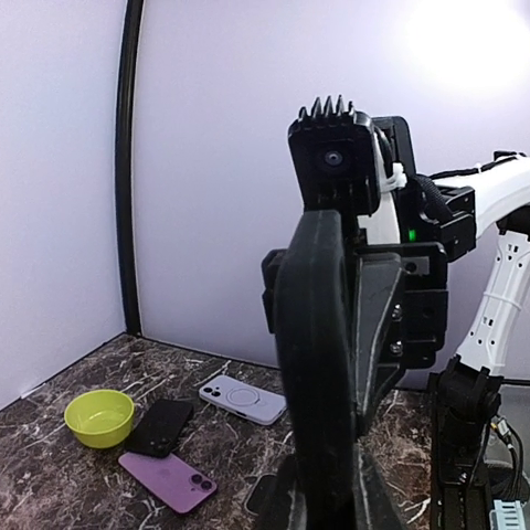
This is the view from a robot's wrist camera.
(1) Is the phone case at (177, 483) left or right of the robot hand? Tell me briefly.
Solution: From what I can see, left.
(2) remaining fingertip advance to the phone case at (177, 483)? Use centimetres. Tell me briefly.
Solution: Roughly 20.3 cm ahead of the tips.
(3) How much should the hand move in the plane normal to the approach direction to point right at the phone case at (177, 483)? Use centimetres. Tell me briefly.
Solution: You'd move 19.3 cm to the left and 34.2 cm down.
